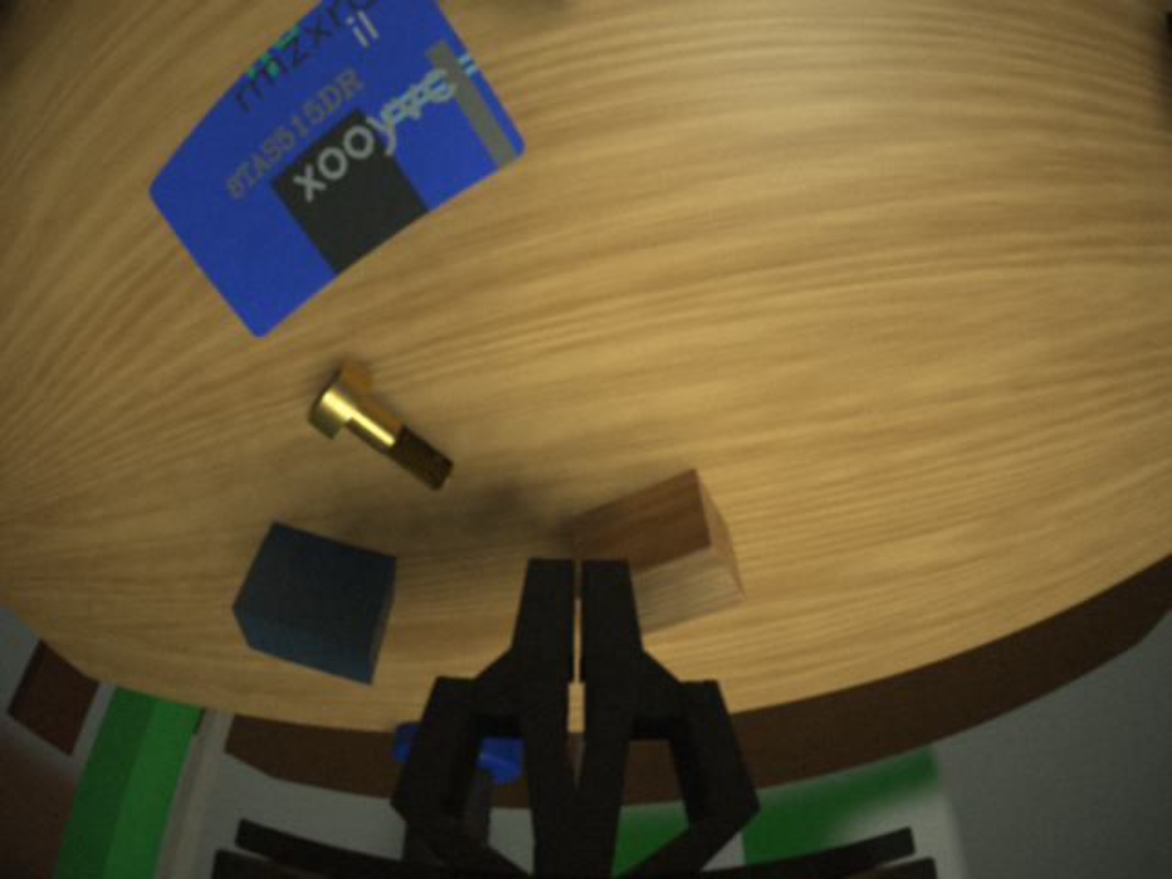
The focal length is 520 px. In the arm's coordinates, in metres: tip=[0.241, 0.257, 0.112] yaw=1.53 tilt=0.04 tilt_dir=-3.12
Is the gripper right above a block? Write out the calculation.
Block: pixel (665, 550)
Where the gripper would land: (580, 459)
Gap right in the image ≈ 0.022 m
Gap up in the image ≈ -0.008 m
Image right, in the arm's axes = (cos(yaw), sin(yaw)) = (cos(1.53), sin(1.53)) = (0.041, 0.999)
Image up, in the arm's axes = (-sin(yaw), cos(yaw)) = (-0.999, 0.041)
Move = gap right * image right + gap up * image up = 0.022 * (0.041, 0.999) + (-0.008) * (-0.999, 0.041) = (0.009, 0.022) m
Target = tip + move = (0.241, 0.257) + (0.009, 0.022) = (0.250, 0.279) m
Length of the move = sqrt(0.009^2 + 0.022^2) = 0.024 m
Lined up (within 0.02 m)? 0.024 >= 0.02, so no
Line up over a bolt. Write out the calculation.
Bolt: pixel (376, 425)
Where the gripper would land: (580, 459)
Gap right in the image ≈ -0.050 m
Gap up in the image ≈ 0.020 m
Image right, in the arm's axes = (cos(yaw), sin(yaw)) = (cos(1.53), sin(1.53)) = (0.041, 0.999)
Image up, in the arm's axes = (-sin(yaw), cos(yaw)) = (-0.999, 0.041)
Move = gap right * image right + gap up * image up = -0.050 * (0.041, 0.999) + 0.020 * (-0.999, 0.041) = (-0.022, -0.049) m
Target = tip + move = (0.241, 0.257) + (-0.022, -0.049) = (0.219, 0.208) m
Length of the move = sqrt((-0.022)^2 + (-0.049)^2) = 0.054 m
Lined up already (within 0.02 m)? 0.054 >= 0.02, so no
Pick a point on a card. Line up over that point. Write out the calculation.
Card: pixel (330, 152)
Where the gripper would land: (580, 459)
Gap right in the image ≈ -0.055 m
Gap up in the image ≈ 0.085 m
Image right, in the arm's axes = (cos(yaw), sin(yaw)) = (cos(1.53), sin(1.53)) = (0.041, 0.999)
Image up, in the arm's axes = (-sin(yaw), cos(yaw)) = (-0.999, 0.041)
Move = gap right * image right + gap up * image up = -0.055 * (0.041, 0.999) + 0.085 * (-0.999, 0.041) = (-0.087, -0.051) m
Target = tip + move = (0.241, 0.257) + (-0.087, -0.051) = (0.154, 0.206) m
Length of the move = sqrt((-0.087)^2 + (-0.051)^2) = 0.101 m
Lined up already (within 0.02 m)? 0.101 >= 0.02, so no
